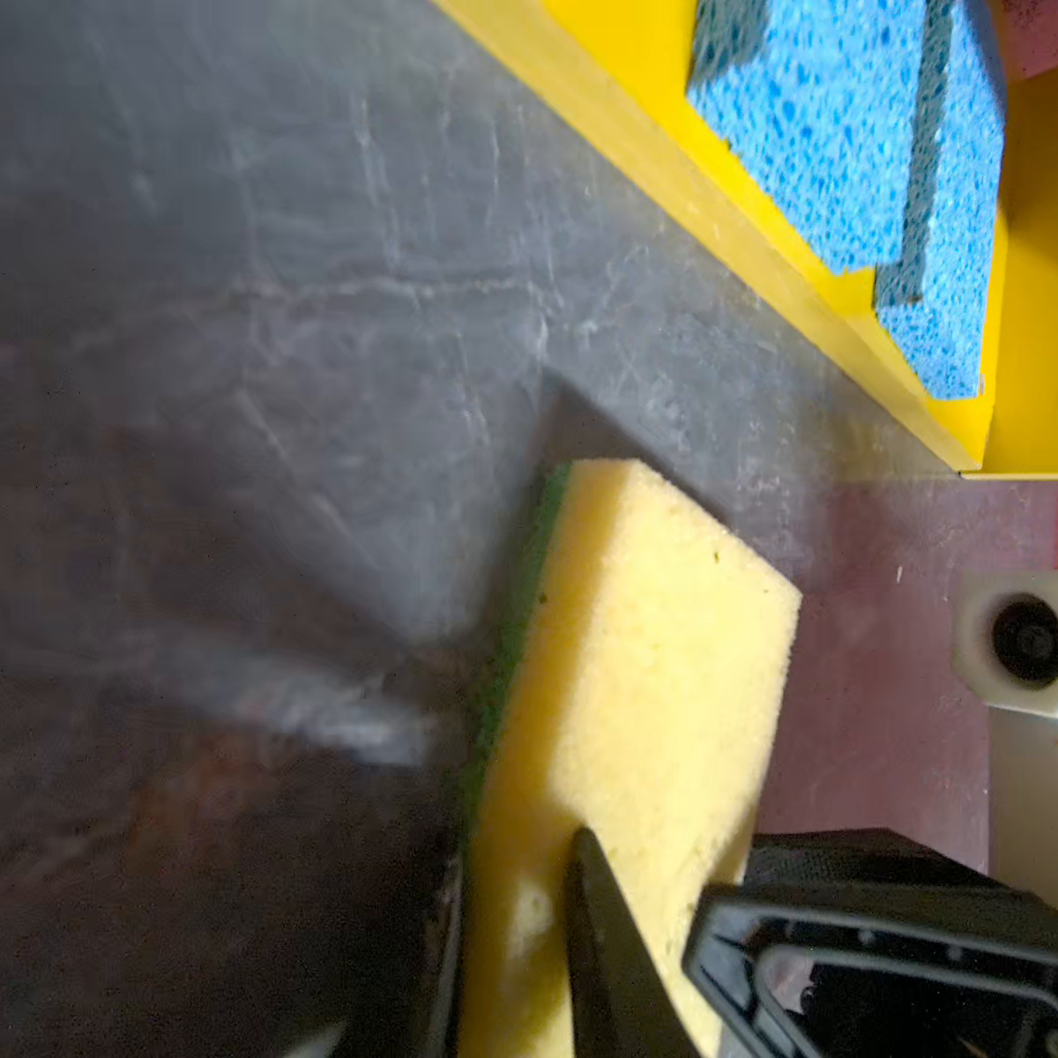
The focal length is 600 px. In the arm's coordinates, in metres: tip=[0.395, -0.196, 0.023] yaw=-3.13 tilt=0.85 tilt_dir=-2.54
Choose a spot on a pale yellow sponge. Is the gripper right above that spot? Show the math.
Pale yellow sponge: pixel (642, 699)
Where the gripper would land: (517, 861)
Gap right in the picture: about 0.017 m
Gap up in the picture: about 0.023 m
Picture right, in the arm's axes = (cos(yaw), sin(yaw)) = (cos(-3.13), sin(-3.13)) = (-1.000, -0.012)
Picture up, in the arm's axes = (-sin(yaw), cos(yaw)) = (0.012, -1.000)
Move = gap right * picture right + gap up * picture up = 0.017 * (-1.000, -0.012) + 0.023 * (0.012, -1.000) = (-0.017, -0.023) m
New position = tip + move = (0.395, -0.196) + (-0.017, -0.023) = (0.378, -0.219) m
Length of the move = sqrt((-0.017)^2 + (-0.023)^2) = 0.029 m
Lined up (within 0.02 m)? 0.029 >= 0.02, so no
